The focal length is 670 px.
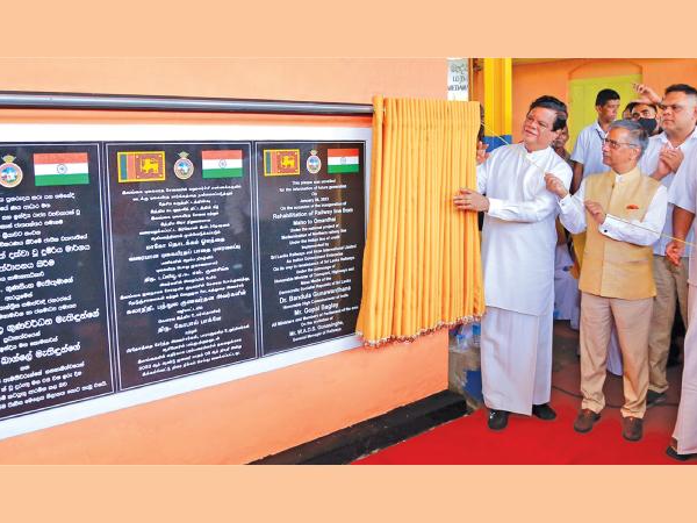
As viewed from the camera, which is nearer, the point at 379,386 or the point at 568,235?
the point at 379,386

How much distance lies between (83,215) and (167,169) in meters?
0.38

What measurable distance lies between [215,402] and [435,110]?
1.79 metres

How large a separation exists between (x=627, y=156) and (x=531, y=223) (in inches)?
24.3

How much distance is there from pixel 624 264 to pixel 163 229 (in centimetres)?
243

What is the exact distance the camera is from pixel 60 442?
2.56 metres

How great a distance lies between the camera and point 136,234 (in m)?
2.63

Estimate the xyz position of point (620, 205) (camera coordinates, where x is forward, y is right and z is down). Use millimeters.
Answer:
(3622, 1480, -306)

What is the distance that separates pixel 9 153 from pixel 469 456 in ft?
8.46

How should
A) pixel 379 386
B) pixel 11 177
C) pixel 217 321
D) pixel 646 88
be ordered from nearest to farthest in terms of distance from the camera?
pixel 11 177 → pixel 217 321 → pixel 379 386 → pixel 646 88

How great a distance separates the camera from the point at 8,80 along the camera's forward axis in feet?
7.49

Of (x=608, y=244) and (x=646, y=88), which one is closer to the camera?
(x=608, y=244)

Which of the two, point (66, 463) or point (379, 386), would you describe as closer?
point (66, 463)

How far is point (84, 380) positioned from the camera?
2582mm

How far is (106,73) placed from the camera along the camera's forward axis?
2482mm

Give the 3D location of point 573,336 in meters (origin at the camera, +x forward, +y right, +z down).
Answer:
(5.71, 1.92, 0.64)

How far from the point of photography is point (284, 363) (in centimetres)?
317

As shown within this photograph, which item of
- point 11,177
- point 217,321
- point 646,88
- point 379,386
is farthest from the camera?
point 646,88

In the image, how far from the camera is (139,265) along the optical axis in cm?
265

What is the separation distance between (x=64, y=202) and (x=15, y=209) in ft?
0.55

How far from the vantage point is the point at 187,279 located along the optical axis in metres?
2.78

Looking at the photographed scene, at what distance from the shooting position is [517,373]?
12.7 feet

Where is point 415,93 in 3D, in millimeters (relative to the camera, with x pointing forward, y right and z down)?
(3473, 348, -873)
